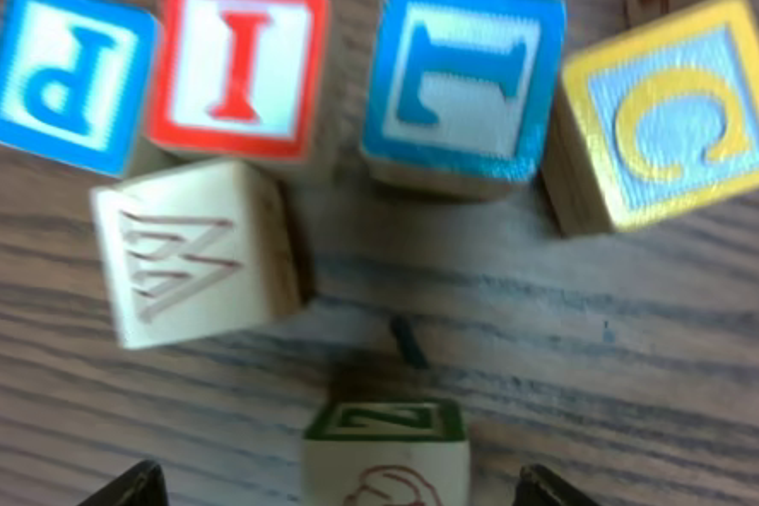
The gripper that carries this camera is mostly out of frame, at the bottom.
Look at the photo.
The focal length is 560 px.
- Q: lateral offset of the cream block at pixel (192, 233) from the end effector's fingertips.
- left 2.6 centimetres
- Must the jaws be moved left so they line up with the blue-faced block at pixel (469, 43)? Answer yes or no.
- no
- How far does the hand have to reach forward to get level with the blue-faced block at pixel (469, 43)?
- 2.9 centimetres
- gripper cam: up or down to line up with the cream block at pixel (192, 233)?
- up
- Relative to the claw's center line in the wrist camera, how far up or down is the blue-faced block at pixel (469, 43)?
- up 7.1 centimetres
